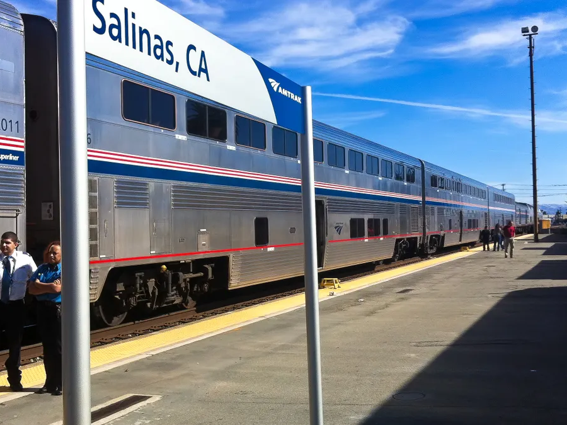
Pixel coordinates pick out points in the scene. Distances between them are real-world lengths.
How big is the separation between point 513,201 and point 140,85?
5509 cm

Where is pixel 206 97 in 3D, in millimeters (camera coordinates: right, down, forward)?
(-340, -508, 2739)

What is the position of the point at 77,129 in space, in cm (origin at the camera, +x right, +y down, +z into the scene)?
(-68, -28, 206)

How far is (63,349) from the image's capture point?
84.0 inches

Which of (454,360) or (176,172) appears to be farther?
(176,172)

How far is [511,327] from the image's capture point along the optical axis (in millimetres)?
9330

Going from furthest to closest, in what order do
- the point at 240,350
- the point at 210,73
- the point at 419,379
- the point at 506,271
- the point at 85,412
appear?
1. the point at 506,271
2. the point at 240,350
3. the point at 419,379
4. the point at 210,73
5. the point at 85,412

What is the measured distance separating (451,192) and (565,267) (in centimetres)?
1144

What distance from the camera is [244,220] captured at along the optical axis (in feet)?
39.3

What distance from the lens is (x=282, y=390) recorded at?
6234 millimetres

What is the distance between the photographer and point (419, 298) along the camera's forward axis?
13.0 meters

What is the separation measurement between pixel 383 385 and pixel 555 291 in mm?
8882

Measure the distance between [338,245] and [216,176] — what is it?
6.24 metres

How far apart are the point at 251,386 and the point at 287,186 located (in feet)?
26.2

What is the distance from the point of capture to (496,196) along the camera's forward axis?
47.6 m

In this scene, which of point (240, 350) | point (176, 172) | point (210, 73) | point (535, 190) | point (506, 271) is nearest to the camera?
point (210, 73)

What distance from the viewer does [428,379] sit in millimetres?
6469

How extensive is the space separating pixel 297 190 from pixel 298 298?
264cm

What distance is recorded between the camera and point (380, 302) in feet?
41.1

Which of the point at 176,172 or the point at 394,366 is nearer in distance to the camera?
the point at 394,366

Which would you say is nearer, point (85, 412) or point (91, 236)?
point (85, 412)

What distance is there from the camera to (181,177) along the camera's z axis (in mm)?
10062

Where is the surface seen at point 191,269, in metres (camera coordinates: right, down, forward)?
(-1.59, 0.99, 10.77)
